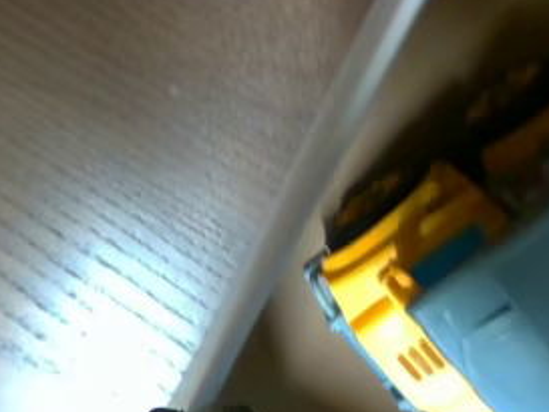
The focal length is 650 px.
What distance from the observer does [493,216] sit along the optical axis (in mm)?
135

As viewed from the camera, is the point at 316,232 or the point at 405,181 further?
the point at 316,232

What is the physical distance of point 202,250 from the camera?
0.660 feet

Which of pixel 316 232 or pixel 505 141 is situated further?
pixel 316 232

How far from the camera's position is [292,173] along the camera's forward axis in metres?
0.196

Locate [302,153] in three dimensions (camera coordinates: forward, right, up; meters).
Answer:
(0.195, 0.008, 0.015)

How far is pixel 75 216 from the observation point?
20.1 cm

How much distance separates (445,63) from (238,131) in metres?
0.061

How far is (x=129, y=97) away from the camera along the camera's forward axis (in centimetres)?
19.4

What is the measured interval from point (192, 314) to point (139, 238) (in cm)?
2.9

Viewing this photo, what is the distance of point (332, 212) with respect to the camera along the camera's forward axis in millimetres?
192

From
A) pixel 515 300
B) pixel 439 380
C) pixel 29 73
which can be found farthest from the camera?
pixel 29 73

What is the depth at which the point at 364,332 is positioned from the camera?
155 millimetres

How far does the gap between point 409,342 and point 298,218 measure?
0.195 feet

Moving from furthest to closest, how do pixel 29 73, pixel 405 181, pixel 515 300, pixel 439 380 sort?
pixel 29 73, pixel 405 181, pixel 439 380, pixel 515 300

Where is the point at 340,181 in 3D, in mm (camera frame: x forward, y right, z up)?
(194, 19, 7)

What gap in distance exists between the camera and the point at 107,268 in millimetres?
204

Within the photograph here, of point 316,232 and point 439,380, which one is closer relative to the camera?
point 439,380

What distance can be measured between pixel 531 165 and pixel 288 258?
8.5 cm

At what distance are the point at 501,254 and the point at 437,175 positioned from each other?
4.4cm

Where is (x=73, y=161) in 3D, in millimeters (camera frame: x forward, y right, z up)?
(198, -63, 14)

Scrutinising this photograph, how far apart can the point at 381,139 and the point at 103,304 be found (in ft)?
0.328

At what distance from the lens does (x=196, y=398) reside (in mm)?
204
